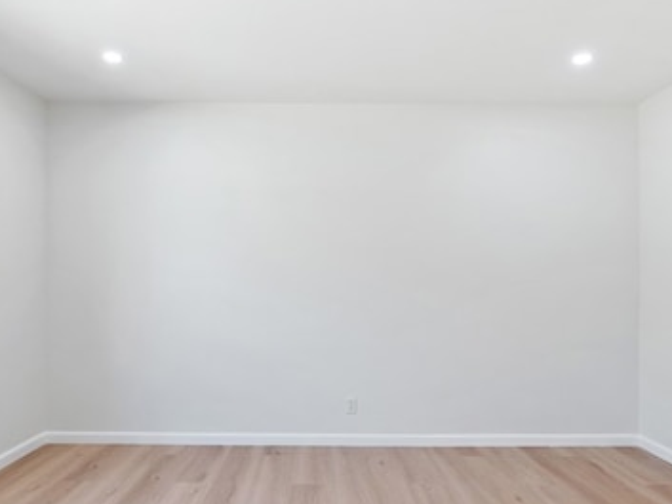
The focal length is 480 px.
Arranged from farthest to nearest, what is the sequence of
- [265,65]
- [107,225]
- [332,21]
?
[107,225] → [265,65] → [332,21]

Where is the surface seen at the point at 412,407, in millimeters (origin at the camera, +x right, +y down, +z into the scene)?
(595, 1241, 3721)

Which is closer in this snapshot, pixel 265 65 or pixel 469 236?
pixel 265 65

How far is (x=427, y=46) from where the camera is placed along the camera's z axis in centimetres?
295

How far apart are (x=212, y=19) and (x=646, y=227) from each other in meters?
3.42

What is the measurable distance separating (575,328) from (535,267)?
0.57 m

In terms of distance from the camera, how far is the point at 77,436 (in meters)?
3.63

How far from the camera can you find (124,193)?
3.80m

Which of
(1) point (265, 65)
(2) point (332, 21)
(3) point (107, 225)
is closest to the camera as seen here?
(2) point (332, 21)

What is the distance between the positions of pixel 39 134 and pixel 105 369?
6.19ft

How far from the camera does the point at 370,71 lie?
3276 millimetres

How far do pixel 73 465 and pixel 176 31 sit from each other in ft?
9.42

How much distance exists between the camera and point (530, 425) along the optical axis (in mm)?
3727

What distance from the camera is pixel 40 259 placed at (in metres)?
3.67

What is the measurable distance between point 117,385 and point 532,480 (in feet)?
10.1

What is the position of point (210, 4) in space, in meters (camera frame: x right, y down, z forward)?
(-0.64, -1.23, 2.51)

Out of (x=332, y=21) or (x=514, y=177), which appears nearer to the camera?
(x=332, y=21)

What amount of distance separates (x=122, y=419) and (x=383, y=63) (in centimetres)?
323

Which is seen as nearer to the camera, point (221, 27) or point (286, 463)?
point (221, 27)

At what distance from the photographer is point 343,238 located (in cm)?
382

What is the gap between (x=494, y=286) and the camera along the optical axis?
12.5 ft

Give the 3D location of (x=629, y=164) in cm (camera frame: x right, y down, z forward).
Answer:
(231, -67, 391)

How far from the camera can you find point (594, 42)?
9.66ft
